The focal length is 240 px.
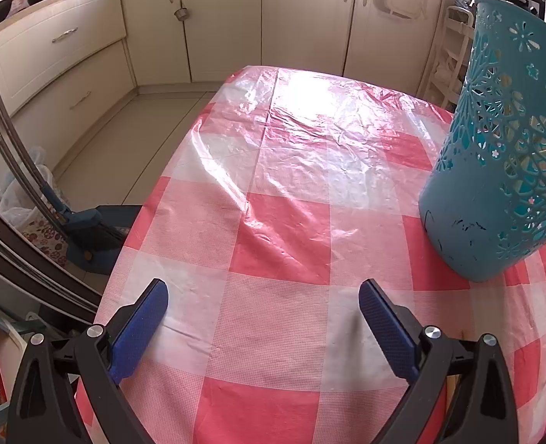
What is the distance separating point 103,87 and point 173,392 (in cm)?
128.7

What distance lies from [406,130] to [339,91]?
0.09 m

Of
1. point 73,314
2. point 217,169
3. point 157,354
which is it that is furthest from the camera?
point 73,314

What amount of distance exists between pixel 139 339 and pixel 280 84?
0.910ft

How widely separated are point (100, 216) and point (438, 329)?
49.8 centimetres

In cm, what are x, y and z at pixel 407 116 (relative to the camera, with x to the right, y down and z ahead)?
(16.8, -12.8, 23.8)

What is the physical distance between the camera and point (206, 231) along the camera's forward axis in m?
0.14

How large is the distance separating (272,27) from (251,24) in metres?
0.09

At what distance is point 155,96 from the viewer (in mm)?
1078

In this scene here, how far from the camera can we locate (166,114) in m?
0.97

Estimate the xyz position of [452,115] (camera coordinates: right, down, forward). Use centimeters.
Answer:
(28.0, -16.0, 26.1)

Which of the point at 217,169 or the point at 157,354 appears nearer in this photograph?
the point at 157,354

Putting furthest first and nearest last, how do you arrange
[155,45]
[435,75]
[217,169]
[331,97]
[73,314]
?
[155,45] → [435,75] → [73,314] → [331,97] → [217,169]

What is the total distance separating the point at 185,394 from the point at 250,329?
0.05 metres

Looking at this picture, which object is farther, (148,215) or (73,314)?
(73,314)

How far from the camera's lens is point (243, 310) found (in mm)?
112

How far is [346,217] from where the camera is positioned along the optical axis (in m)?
0.15

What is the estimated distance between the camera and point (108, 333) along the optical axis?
6.3 centimetres

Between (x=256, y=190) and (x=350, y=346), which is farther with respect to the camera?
(x=256, y=190)

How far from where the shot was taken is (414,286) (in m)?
0.12

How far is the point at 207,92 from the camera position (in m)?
1.07

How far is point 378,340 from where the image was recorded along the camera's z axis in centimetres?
8.9

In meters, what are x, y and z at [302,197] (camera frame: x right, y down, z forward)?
(0.019, -0.016, 0.154)
